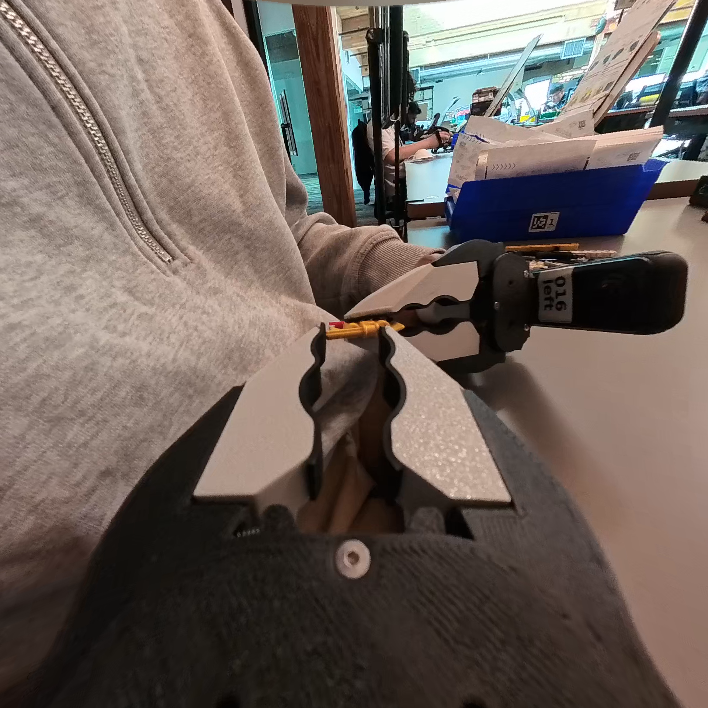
### what's the real distance the beige table at pixel <613, 440> to the blue bin at pixel <555, 207>
17.3 inches

### how far away is the blue bin at pixel <555, 207> from the camera in this shot
18.9 inches

### What's the straight distance from the spot at pixel <509, 312> over to the spot at pixel <325, 199>?
72.9 inches

